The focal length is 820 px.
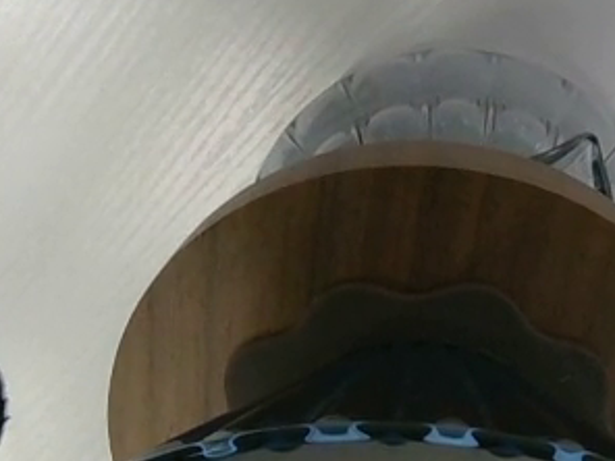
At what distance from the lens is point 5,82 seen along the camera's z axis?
0.24 metres

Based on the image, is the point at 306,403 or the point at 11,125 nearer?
the point at 306,403

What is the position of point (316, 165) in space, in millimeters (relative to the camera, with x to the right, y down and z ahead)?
(2, -9, 112)

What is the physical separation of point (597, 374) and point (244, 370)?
5.0 centimetres

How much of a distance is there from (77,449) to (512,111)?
0.18 metres

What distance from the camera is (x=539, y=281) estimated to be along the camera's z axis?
10.7cm

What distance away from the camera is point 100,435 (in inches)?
10.71

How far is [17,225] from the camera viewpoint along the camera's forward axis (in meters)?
0.25

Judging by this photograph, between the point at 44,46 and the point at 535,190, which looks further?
the point at 44,46

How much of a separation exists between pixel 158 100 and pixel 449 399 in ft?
0.53

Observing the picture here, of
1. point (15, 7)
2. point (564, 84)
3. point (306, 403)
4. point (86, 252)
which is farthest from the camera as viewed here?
point (86, 252)

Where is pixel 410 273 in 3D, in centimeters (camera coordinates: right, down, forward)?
(1.4, 0.6, 11.0)

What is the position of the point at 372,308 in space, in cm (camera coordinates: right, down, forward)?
(0.9, 1.1, 11.1)

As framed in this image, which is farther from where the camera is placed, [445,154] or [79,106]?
[79,106]

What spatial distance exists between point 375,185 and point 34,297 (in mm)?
180

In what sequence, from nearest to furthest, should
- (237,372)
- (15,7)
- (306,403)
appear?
(306,403)
(237,372)
(15,7)

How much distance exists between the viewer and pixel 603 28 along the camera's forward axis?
0.20 metres

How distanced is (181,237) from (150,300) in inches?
4.83

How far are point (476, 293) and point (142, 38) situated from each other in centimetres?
14.8

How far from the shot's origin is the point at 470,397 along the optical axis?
90 millimetres

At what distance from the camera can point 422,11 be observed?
0.21 meters

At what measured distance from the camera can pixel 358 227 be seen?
0.357ft

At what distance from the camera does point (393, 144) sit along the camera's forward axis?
0.11 metres
